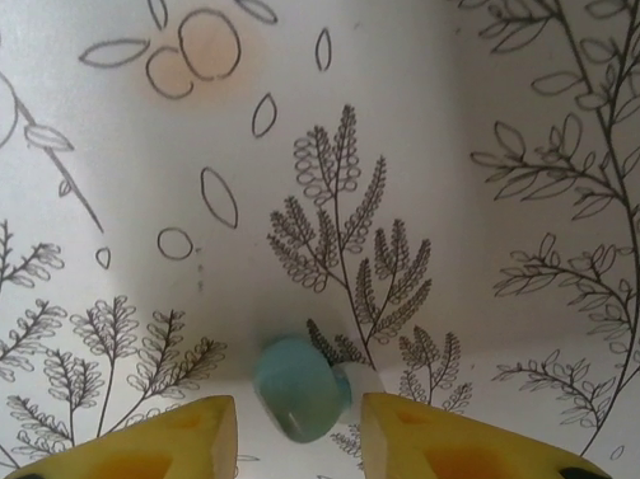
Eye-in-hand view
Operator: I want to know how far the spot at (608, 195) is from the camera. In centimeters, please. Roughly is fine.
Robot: 9 cm
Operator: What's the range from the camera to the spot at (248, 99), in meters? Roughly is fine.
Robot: 0.07 m
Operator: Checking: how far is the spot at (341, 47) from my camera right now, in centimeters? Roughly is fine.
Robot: 7 cm
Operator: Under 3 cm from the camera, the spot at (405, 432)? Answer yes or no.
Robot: no
